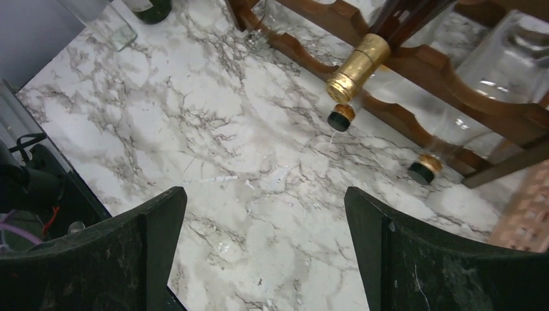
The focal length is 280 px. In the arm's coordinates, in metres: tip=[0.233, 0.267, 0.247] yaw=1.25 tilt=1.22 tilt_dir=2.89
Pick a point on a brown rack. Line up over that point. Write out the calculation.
Brown rack: at (517, 120)
Spot straight below the gripper: (305, 231)
Offset right in the picture ≈ 0.185 m
Offset up in the picture ≈ 0.070 m
Picture right, in the arm's axes = (cos(yaw), sin(yaw)) = (cos(1.25), sin(1.25)) = (0.315, 0.949)
Picture up, in the arm's axes = (-sin(yaw), cos(yaw)) = (-0.949, 0.315)
Move = offset right × picture right + offset up × picture up = 0.185 × (0.315, 0.949) + 0.070 × (-0.949, 0.315) = (-0.008, 0.198) m
Target = tip + move = (0.233, 0.267) + (-0.008, 0.198) = (0.225, 0.465) m
Distance to move = √((-0.008)² + 0.198²) = 0.198 m
Lined up before the move (within 0.02 m)? 0.198 ≥ 0.02, so no
